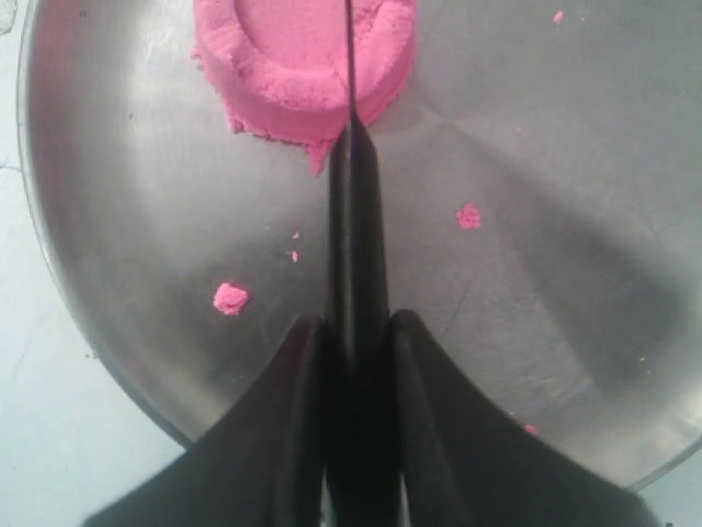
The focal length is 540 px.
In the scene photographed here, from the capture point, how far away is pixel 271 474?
0.068 m

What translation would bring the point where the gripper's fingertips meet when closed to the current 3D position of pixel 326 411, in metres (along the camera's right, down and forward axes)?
(-0.006, 0.001, -0.013)

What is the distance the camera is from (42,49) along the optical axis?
0.164 meters

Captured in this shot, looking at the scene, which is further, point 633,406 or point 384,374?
point 633,406

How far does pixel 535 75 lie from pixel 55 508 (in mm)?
206

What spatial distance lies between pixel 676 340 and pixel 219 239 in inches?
6.01

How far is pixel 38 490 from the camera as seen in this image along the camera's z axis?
0.532ft

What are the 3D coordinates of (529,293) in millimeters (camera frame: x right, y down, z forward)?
(59, 19, 179)

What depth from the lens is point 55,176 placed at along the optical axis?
16.0 cm

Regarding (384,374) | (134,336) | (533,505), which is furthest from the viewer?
(134,336)

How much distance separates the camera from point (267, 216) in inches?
6.72

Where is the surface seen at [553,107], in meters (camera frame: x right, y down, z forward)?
(0.070, -0.044, 0.187)

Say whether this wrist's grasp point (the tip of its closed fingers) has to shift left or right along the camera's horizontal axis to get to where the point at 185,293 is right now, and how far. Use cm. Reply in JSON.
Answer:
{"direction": "left", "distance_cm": 5.1}

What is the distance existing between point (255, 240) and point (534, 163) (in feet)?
0.319

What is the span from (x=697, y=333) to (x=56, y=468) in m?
0.206

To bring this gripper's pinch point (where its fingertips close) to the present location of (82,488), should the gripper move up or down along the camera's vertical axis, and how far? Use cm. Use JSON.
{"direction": "down", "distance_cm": 4.1}

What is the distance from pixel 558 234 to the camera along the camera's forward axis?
0.183m

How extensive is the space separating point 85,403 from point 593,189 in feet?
0.582

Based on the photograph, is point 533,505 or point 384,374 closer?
point 533,505

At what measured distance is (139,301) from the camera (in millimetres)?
161

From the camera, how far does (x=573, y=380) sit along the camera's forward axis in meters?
0.177

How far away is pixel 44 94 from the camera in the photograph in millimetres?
163

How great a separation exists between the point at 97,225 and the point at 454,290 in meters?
0.112

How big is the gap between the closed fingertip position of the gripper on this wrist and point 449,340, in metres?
0.063

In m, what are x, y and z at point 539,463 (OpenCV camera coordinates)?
(0.025, 0.030, 0.071)

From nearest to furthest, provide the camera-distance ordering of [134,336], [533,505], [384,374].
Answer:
1. [533,505]
2. [384,374]
3. [134,336]

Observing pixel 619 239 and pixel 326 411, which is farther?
pixel 619 239
